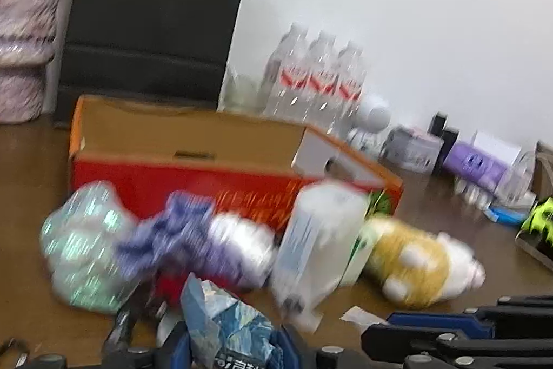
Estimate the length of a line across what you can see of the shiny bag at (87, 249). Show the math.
Real size ≈ 7.8 cm
Edge pixels: (85, 185), (90, 311)
Size in pixels = √((90 - 85)² + (311 - 185)²) = 126 px
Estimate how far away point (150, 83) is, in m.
0.586
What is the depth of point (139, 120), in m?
0.504
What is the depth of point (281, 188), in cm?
35.3
